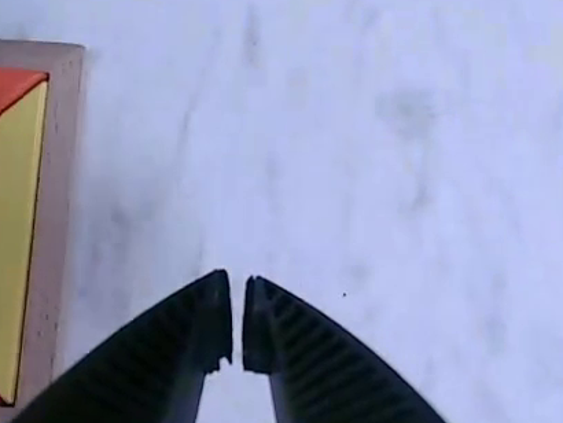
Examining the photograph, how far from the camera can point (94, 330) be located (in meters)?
0.194

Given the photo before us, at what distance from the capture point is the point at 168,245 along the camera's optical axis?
0.201 m

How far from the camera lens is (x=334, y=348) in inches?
4.40

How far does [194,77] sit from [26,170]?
0.209 feet

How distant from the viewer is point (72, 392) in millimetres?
98

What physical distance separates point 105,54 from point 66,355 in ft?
0.335

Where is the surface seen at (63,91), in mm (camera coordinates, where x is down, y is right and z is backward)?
(-41, -74, -210)

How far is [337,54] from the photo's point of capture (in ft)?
0.708

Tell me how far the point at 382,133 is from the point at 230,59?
0.191 feet

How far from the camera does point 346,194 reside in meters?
0.206

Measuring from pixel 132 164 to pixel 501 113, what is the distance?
12.5 cm

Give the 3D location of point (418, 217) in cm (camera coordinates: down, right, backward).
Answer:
(0.2, 4.4, -20.5)

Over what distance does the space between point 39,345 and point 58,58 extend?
96 millimetres

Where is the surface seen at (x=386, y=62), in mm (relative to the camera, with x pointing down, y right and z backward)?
(-51, 36, -216)

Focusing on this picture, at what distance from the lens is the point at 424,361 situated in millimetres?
195

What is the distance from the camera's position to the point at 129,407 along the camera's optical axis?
95 millimetres

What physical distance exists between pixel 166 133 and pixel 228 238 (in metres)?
0.042

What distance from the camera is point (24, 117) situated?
20.5cm
